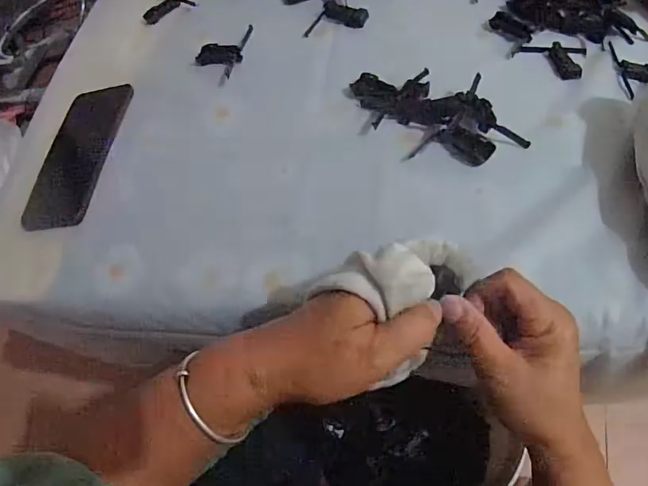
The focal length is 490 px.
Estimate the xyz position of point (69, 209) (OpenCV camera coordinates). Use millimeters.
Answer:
(-230, -39, 401)

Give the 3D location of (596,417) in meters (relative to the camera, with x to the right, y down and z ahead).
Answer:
(0.484, 0.302, 0.736)

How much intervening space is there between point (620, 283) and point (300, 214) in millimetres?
252

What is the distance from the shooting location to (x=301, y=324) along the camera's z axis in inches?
9.70

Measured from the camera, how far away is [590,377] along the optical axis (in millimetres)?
348

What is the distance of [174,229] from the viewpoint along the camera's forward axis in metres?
0.38

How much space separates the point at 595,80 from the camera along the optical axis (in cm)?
43.4

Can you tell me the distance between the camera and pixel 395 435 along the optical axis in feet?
2.09

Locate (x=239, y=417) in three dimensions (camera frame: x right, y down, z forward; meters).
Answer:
(-0.048, 0.093, 0.252)

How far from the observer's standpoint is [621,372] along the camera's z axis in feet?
1.11

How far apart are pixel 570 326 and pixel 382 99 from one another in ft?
0.86

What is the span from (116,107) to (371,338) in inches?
15.02

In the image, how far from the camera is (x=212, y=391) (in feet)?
0.83

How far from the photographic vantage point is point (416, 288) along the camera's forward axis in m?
0.24

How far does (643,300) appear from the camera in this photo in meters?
0.32
